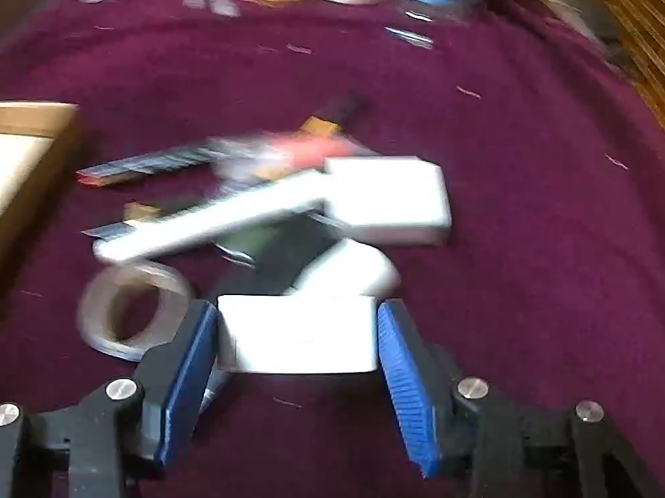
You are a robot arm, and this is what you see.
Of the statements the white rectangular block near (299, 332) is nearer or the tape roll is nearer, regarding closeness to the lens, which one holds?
The white rectangular block is nearer.
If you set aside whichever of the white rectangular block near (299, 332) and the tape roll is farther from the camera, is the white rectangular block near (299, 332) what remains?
Yes.
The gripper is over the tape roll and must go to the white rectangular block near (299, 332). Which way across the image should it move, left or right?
Right.
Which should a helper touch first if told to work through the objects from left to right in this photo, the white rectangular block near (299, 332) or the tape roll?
The tape roll.
